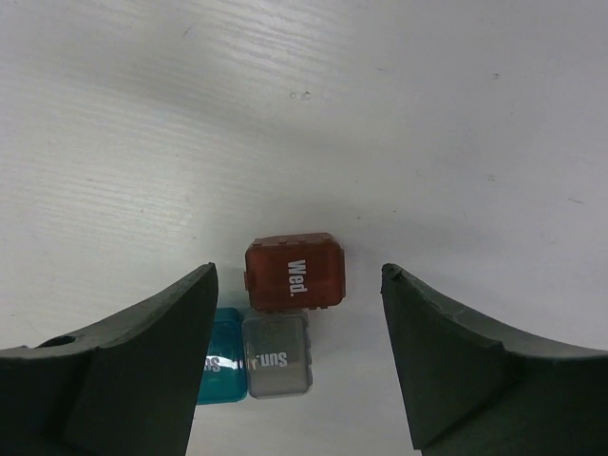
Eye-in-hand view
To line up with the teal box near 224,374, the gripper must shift left.
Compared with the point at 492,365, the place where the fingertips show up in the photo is higher.
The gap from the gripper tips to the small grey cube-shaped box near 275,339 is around 1.2in.
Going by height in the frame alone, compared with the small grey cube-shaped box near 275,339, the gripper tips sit higher.
